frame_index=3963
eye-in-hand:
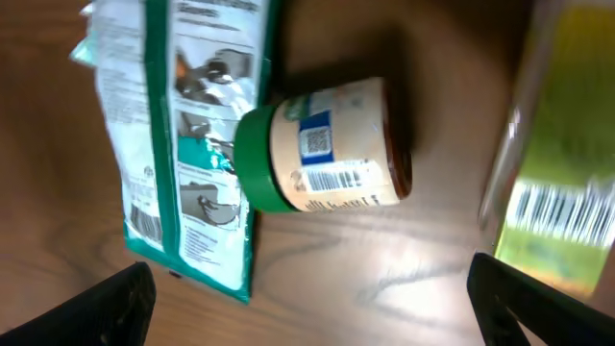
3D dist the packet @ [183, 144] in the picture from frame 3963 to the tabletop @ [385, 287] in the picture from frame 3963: 0.177 m
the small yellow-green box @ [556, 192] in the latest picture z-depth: 0.122 m
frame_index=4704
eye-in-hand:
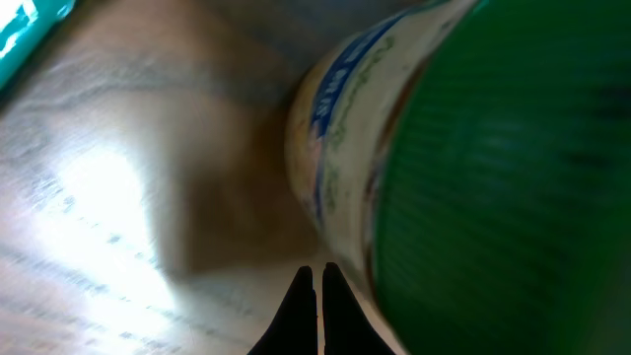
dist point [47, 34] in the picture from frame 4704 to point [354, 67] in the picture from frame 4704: 0.074 m
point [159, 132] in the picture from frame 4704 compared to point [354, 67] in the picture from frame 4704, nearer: Point [354, 67] in the picture from frame 4704
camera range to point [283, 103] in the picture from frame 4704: 0.095 m
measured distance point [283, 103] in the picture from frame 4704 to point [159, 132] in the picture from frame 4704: 0.036 m
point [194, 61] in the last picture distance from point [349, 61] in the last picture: 0.043 m
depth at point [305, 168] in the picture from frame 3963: 0.150 m
